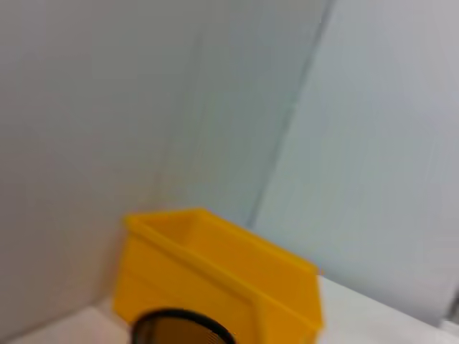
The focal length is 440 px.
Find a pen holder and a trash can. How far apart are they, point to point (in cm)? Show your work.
Pen holder: at (183, 327), depth: about 36.1 cm
Trash can: at (216, 276), depth: about 42.1 cm
Offset in the image plane: about 3.8 cm
Depth offset = 42.1 - 36.1 = 6.0 cm
Straight-line distance = sqrt(offset in the image plane^2 + depth offset^2) = sqrt(3.8^2 + 6.0^2) = 7.1 cm
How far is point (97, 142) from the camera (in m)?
0.421
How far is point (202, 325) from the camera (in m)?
0.359
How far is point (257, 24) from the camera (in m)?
0.621
